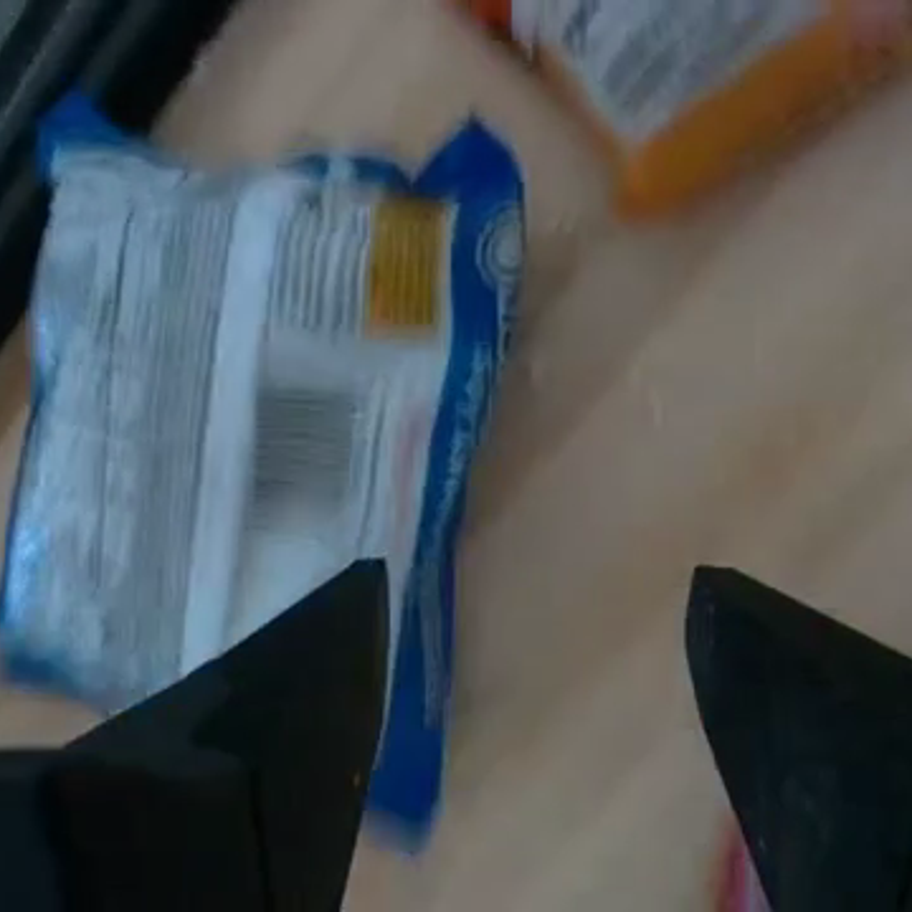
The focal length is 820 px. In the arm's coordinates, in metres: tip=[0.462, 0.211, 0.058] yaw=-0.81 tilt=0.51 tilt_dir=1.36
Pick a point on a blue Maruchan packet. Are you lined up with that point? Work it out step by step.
Blue Maruchan packet: pixel (277, 302)
Going straight down, the gripper lands at: (613, 577)
Offset right in the picture ≈ -0.049 m
Offset up in the picture ≈ 0.048 m
Picture right, in the arm's axes = (cos(yaw), sin(yaw)) = (cos(-0.81), sin(-0.81)) = (0.689, -0.724)
Picture up, in the arm's axes = (-sin(yaw), cos(yaw)) = (0.724, 0.689)
Move = offset right × picture right + offset up × picture up = -0.049 × (0.689, -0.724) + 0.048 × (0.724, 0.689) = (0.001, 0.069) m
New position = tip + move = (0.462, 0.211) + (0.001, 0.069) = (0.463, 0.280) m
Distance to move = √(0.001² + 0.069²) = 0.069 m
Lined up (within 0.02 m)? 0.069 ≥ 0.02, so no
